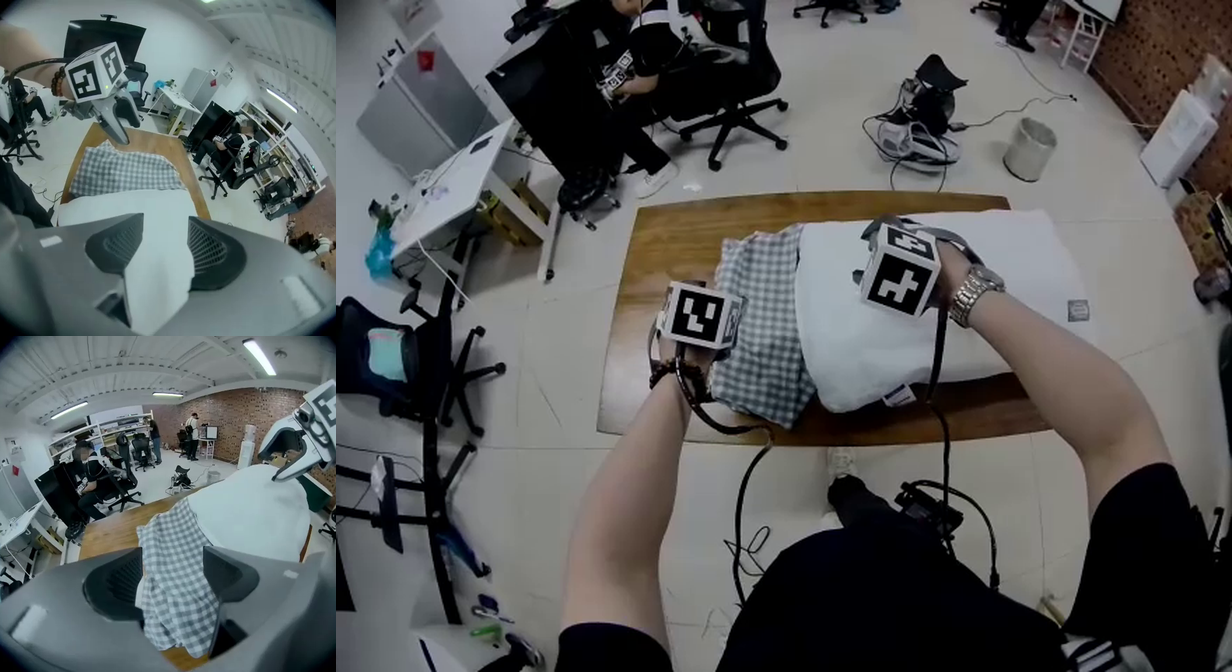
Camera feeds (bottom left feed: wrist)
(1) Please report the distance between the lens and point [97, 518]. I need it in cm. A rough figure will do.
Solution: 124 centimetres.
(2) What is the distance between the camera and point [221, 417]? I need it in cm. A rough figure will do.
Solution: 223 centimetres.
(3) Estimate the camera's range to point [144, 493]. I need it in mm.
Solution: 1936 millimetres.
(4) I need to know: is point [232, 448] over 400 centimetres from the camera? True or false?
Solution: False.
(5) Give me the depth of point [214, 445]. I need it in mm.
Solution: 2894 millimetres.
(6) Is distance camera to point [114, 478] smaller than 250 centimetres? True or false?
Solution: True.
